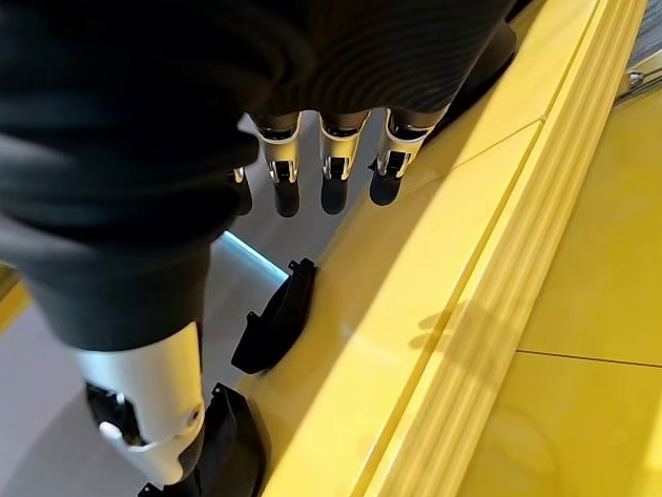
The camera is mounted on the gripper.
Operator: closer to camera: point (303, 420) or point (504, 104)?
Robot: point (303, 420)
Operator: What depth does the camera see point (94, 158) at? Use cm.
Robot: 4.5 cm
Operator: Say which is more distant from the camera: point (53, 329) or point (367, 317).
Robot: point (367, 317)
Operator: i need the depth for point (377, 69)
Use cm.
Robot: 7.8 cm
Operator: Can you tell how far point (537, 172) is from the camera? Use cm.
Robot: 21.4 cm
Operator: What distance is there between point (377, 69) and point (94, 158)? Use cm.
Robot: 6.1 cm
